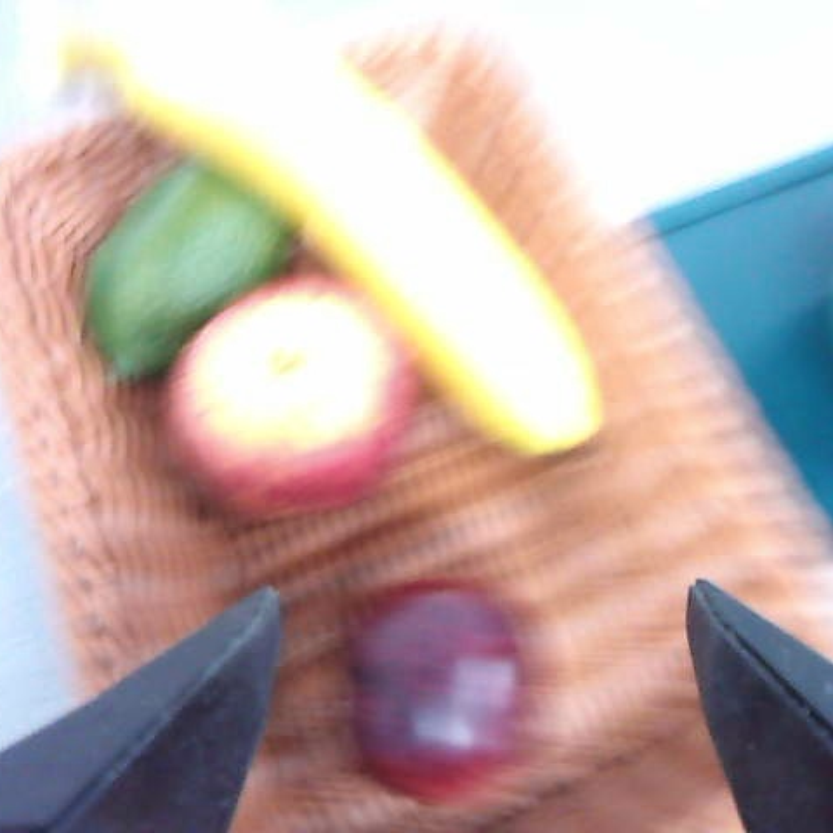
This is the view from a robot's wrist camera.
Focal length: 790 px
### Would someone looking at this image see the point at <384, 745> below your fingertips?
Yes.

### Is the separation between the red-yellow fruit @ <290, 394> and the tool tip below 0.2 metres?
yes

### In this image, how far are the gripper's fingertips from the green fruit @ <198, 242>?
Around 18.8 centimetres, I'd say.

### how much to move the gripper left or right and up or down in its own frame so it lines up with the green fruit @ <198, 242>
It's 9.6 centimetres to the left and 3.4 centimetres up.

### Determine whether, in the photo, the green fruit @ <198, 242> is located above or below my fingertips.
In the photo, the green fruit @ <198, 242> is above the fingertips.

